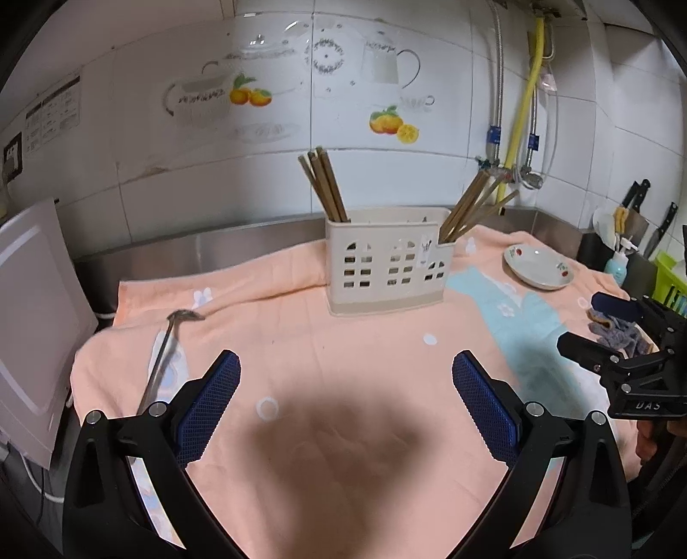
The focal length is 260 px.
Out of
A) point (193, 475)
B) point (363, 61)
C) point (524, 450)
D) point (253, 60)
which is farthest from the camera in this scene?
point (363, 61)

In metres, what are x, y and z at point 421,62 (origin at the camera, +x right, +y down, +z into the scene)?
(0.137, -0.389, 0.345)

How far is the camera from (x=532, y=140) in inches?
17.73

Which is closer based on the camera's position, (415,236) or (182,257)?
(415,236)

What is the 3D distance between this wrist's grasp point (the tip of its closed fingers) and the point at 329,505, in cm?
16.2

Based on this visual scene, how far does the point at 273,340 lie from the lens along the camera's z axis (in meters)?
0.334

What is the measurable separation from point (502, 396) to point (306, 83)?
43.5cm

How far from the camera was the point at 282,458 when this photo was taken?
0.658 feet

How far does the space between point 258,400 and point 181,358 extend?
13.0cm

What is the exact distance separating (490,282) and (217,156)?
542 millimetres

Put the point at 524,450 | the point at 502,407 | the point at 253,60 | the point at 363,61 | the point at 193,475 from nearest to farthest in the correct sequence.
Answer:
the point at 524,450
the point at 502,407
the point at 193,475
the point at 253,60
the point at 363,61

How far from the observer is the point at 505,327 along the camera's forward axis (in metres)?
0.363

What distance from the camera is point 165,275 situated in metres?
0.370

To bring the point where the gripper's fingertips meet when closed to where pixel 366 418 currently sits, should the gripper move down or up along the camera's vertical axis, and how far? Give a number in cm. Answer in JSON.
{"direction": "down", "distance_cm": 10.9}

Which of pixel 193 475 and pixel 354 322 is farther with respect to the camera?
pixel 354 322

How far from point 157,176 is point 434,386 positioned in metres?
0.489

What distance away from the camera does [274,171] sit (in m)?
0.382

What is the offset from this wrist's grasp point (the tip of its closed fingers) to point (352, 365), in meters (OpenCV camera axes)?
(0.008, 0.070, 0.176)

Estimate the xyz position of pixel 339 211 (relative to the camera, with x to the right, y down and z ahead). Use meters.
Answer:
(-0.008, -0.078, 0.304)

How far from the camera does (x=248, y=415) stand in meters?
0.237

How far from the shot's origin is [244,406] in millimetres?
246

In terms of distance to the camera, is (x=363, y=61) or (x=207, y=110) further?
(x=363, y=61)

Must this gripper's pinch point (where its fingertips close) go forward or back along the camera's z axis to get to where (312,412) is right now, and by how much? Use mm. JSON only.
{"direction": "forward", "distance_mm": 118}

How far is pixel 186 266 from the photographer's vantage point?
0.378 metres

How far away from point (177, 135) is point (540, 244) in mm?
816

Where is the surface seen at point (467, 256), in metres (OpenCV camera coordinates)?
(0.274, -0.050, 0.552)

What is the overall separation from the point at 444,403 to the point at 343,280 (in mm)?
205
